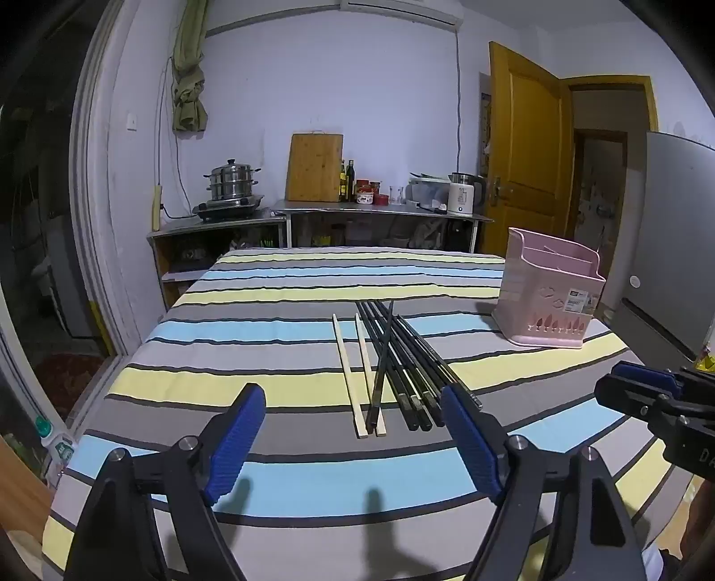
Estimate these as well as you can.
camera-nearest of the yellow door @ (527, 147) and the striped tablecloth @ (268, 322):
striped tablecloth
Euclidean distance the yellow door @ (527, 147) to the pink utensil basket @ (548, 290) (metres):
1.66
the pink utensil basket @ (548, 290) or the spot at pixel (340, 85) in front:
pink utensil basket @ (548, 290)
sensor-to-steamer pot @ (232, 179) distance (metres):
1.19
